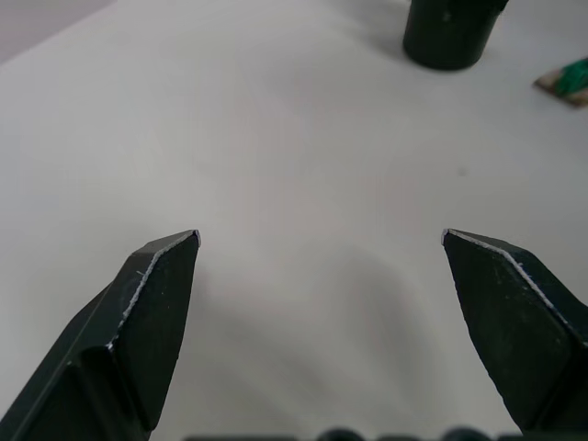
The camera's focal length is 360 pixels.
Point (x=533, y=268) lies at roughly 70 millimeters from the camera.
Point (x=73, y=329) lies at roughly 61 millimeters from the camera.
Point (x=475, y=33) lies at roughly 194 millimeters from the camera.
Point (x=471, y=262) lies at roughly 86 millimeters from the camera.
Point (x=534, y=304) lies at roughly 65 millimeters from the camera.
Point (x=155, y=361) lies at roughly 69 millimeters from the camera.
